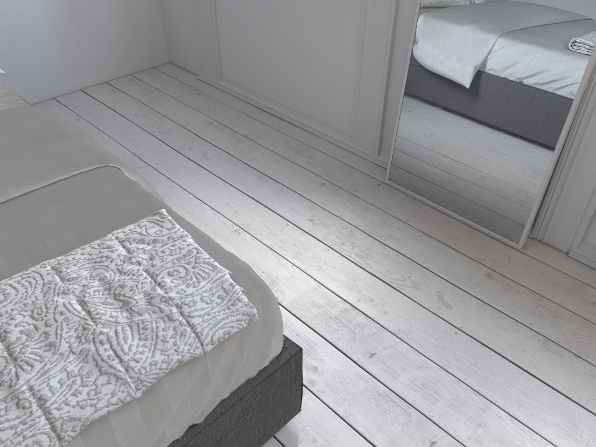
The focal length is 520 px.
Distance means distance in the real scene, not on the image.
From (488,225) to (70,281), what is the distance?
1633 millimetres

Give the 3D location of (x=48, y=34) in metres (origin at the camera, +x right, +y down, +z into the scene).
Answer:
(-1.42, -1.07, 2.93)

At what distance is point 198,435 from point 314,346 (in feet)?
2.05

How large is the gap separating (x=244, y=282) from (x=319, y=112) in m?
1.74

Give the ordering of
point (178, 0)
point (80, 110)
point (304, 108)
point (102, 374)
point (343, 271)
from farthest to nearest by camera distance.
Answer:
point (178, 0)
point (80, 110)
point (304, 108)
point (343, 271)
point (102, 374)

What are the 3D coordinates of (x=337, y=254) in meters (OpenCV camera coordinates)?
(0.15, 0.13, 2.01)

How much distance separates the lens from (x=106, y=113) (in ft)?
9.65

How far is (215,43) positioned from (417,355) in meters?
2.25

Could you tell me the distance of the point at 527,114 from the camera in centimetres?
182

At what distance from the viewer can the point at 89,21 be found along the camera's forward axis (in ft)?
10.1

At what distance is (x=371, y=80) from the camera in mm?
2352

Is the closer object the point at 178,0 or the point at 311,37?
the point at 311,37

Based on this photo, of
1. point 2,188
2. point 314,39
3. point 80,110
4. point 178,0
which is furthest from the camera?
point 178,0

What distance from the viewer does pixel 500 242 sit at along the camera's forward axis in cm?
207

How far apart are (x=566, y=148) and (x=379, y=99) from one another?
2.75 ft

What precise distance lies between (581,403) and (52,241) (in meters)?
1.51

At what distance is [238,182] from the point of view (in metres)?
2.40

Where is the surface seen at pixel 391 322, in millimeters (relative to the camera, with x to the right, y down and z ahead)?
(316, 340, 1737)

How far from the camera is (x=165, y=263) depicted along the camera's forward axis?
1.09 metres

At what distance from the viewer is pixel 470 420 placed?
146cm

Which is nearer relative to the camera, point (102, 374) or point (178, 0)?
point (102, 374)

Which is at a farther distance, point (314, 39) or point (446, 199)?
point (314, 39)

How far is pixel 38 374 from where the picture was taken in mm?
874
